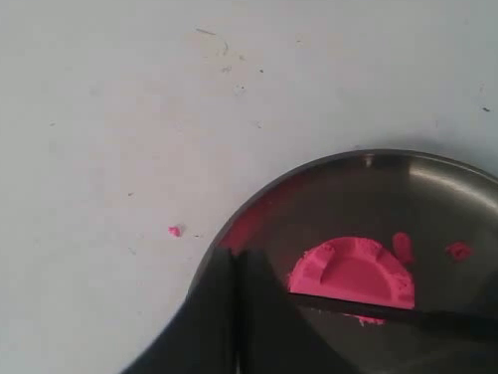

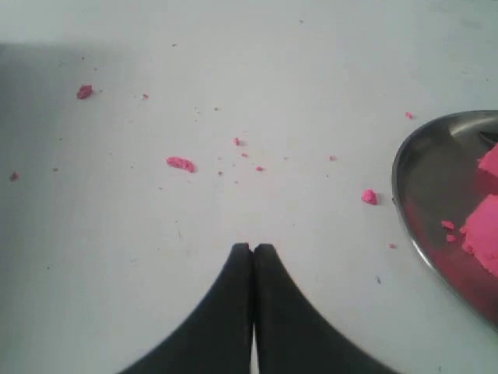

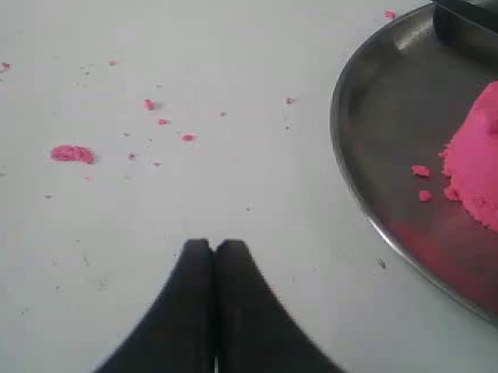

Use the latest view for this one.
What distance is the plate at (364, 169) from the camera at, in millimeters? 302
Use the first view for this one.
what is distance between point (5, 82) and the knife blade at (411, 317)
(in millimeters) 328
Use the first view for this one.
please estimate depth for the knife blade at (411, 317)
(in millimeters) 303
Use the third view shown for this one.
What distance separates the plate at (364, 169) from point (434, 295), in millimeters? 72
